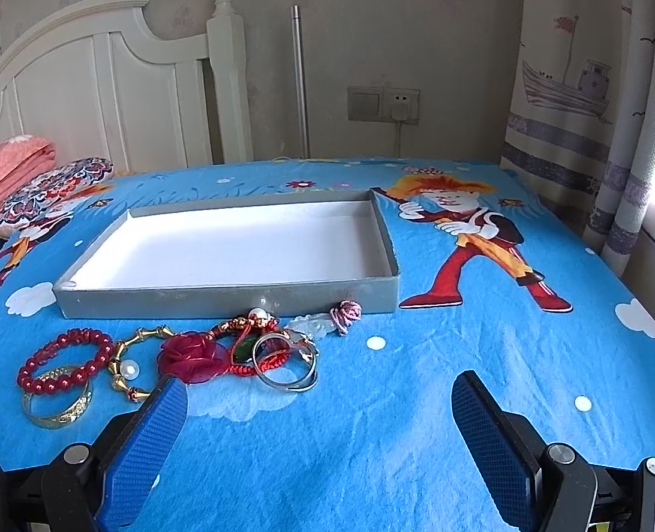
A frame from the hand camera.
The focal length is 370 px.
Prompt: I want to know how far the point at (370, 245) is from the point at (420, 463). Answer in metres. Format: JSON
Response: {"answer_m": 0.220}

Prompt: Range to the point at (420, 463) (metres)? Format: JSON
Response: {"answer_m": 0.166}

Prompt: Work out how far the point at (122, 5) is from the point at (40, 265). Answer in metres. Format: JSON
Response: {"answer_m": 0.881}

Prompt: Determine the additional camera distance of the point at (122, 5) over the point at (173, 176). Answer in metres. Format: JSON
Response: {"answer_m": 0.168}

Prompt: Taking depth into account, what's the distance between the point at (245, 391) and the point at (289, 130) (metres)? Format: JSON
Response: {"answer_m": 0.841}

